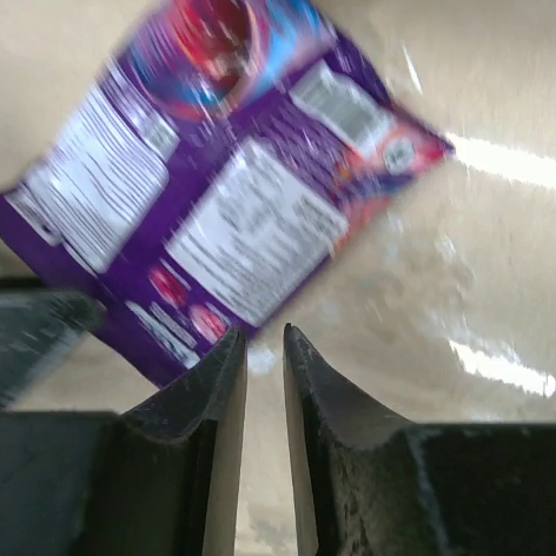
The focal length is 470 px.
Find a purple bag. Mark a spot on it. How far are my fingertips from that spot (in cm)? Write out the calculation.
Where the fingertips would meet: pixel (263, 336), depth ~ 14.9 cm
Purple bag: pixel (227, 154), depth ~ 17.1 cm
Forward = object depth - fingertip depth = 17.1 - 14.9 = 2.2 cm
Right of the fingertips ~ -1.3 cm
Down from the fingertips ~ -6.4 cm
Straight-line distance = sqrt(forward**2 + right**2 + down**2) = sqrt(2.2**2 + (-1.3)**2 + (-6.4)**2) = 6.9 cm
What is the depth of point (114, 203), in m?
0.195
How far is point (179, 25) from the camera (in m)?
0.168
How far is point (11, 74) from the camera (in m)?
0.221
